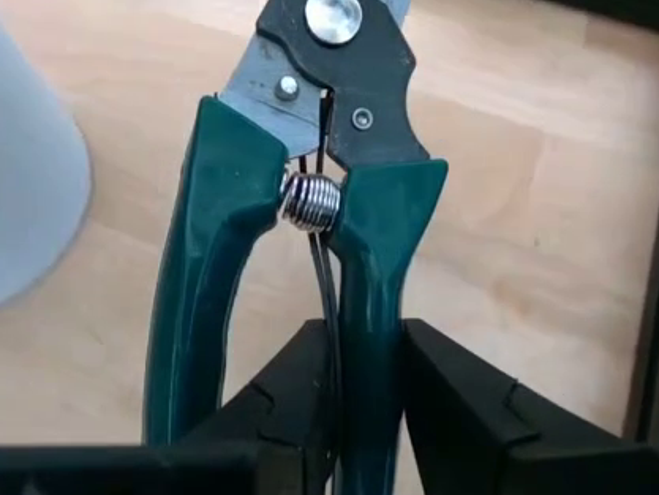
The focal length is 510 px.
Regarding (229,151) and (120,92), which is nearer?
(229,151)

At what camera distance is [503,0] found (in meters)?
0.220

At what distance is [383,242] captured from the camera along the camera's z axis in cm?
10.0

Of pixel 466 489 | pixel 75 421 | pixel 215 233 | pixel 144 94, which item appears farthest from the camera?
pixel 144 94

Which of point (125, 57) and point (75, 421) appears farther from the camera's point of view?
point (125, 57)

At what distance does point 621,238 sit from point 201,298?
0.157 metres

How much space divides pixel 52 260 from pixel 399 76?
13.7 cm

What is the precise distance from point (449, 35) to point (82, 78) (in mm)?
151

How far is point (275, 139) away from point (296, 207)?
0.014 m

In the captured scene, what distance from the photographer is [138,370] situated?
16.4 centimetres

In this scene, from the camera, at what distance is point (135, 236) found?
0.181 m

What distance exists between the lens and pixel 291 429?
61 millimetres

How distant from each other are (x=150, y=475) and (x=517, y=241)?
6.68 inches

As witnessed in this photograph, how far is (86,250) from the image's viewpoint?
0.178 metres

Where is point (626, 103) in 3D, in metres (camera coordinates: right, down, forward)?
(0.116, -0.056, 0.203)

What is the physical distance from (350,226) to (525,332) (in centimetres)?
10.0

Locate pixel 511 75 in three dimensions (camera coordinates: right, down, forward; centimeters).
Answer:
(7.3, -6.9, 20.7)

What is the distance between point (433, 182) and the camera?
0.104m

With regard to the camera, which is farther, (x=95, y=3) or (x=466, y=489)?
(x=95, y=3)

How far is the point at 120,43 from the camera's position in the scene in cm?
21.0

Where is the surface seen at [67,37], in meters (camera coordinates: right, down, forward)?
(-0.111, -0.089, 0.211)

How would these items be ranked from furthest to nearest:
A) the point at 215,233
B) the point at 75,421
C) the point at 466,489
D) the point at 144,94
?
the point at 144,94 > the point at 75,421 > the point at 215,233 > the point at 466,489

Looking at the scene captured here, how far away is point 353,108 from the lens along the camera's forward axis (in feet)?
0.345
